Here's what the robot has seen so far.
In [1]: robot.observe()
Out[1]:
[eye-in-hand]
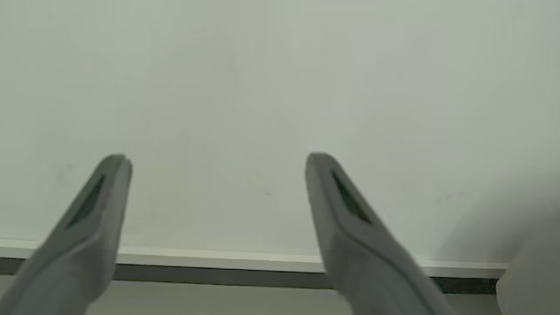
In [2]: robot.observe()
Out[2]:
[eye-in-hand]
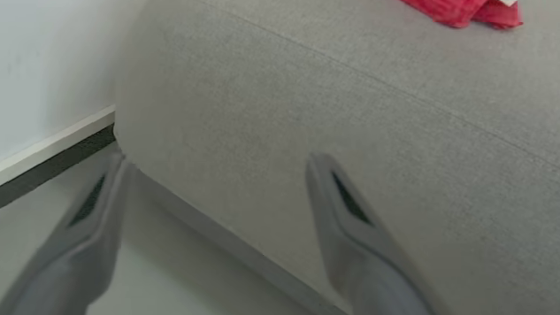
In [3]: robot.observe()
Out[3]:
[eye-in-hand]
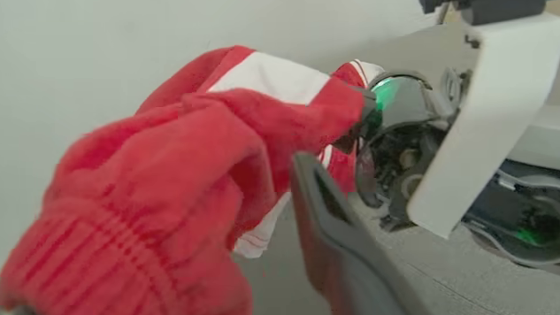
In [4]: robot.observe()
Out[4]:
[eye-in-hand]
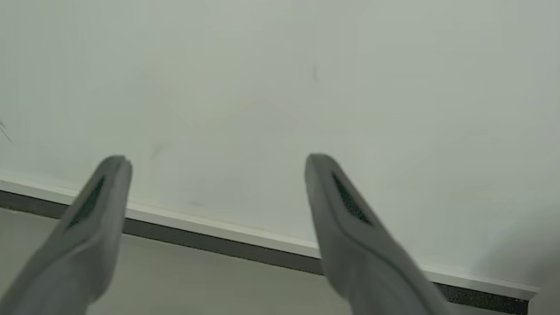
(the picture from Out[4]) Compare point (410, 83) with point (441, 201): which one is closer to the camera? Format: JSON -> {"value": "point (410, 83)"}
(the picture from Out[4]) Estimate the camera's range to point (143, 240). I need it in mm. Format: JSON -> {"value_mm": 779}
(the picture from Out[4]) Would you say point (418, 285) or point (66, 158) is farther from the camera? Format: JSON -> {"value": "point (66, 158)"}
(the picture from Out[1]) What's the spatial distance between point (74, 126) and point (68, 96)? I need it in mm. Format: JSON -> {"value_mm": 43}
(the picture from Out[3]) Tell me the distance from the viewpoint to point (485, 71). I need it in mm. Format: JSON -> {"value_mm": 178}
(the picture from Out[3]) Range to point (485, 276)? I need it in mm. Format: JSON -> {"value_mm": 508}
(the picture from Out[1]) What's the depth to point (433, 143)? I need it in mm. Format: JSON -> {"value_mm": 651}
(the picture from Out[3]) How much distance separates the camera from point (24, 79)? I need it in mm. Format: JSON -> {"value_mm": 538}
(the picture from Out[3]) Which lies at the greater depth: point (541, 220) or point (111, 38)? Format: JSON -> {"value": "point (111, 38)"}
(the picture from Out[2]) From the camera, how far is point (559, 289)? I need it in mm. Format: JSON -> {"value_mm": 354}
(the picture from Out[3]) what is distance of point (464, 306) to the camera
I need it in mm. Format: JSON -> {"value_mm": 490}
